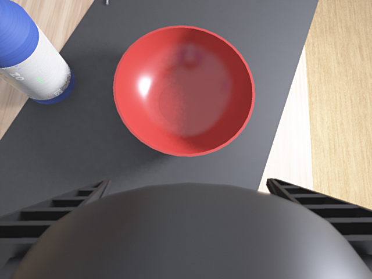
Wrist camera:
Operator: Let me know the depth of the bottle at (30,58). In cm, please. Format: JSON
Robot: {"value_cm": 21.9}
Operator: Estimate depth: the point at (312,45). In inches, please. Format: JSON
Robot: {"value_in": 49.9}
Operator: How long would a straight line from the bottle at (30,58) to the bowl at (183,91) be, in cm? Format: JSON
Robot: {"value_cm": 18.5}
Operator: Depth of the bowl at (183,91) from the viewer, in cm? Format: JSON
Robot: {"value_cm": 32.0}
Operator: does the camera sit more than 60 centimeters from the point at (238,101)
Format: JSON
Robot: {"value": false}
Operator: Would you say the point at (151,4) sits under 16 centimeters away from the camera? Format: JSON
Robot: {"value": false}
